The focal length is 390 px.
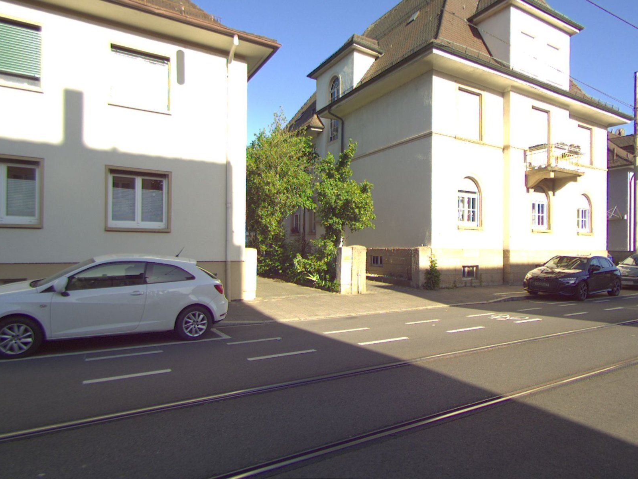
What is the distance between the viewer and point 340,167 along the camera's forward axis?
13876 mm

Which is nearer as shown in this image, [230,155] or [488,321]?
[488,321]

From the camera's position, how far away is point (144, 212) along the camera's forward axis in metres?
10.2

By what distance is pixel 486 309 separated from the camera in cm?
1032

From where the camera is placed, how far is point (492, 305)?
10.9m

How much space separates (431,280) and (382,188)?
4.75 m

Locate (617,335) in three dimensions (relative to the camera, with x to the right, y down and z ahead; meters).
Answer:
(5.12, 1.58, 6.67)

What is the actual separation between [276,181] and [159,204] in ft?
25.9

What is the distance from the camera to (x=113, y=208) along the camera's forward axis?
9.82m

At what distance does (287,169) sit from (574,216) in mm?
15138

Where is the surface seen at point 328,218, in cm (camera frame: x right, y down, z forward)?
(34, -69, 1328)

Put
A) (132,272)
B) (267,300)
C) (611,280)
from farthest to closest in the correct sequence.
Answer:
1. (611,280)
2. (267,300)
3. (132,272)

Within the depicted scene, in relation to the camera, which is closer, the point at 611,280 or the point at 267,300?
the point at 267,300

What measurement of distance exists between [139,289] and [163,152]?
488cm

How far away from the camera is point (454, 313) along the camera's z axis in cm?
955

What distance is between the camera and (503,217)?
16872mm

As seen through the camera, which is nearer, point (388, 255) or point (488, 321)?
point (488, 321)

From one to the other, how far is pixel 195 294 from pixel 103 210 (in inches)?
169

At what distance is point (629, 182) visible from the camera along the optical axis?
2342 cm

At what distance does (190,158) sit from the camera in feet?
34.2

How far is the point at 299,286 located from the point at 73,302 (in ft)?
27.8

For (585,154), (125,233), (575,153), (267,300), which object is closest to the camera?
(125,233)

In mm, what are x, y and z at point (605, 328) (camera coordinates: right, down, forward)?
(5401, 1615, 7341)
